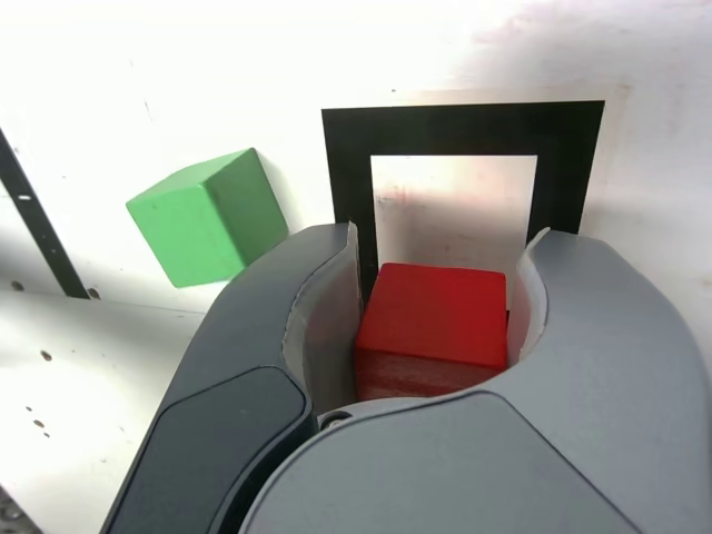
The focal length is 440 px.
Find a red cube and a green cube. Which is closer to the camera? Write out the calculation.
Red cube: pixel (431, 338), depth ≈ 11.6 cm
Green cube: pixel (208, 219), depth ≈ 15.9 cm
Comparison: 11.6 < 15.9
Answer: red cube
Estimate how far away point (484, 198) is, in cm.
16.8
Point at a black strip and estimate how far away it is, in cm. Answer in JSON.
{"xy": [16, 183], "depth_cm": 23.3}
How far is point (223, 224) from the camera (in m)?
0.159
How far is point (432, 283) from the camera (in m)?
0.135
